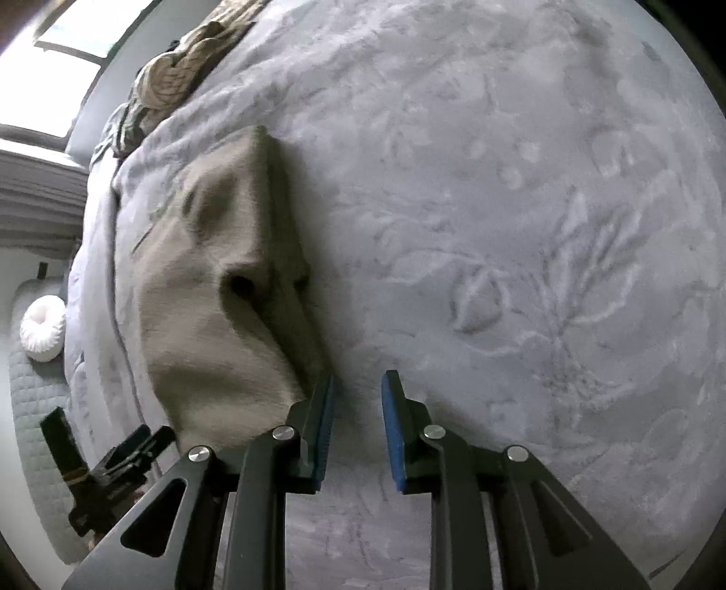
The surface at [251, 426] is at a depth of 155 mm.
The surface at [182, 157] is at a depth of 275 mm.
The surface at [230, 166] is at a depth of 184 mm.
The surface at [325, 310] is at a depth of 168 mm.
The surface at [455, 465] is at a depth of 63 mm.
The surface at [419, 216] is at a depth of 140 mm.
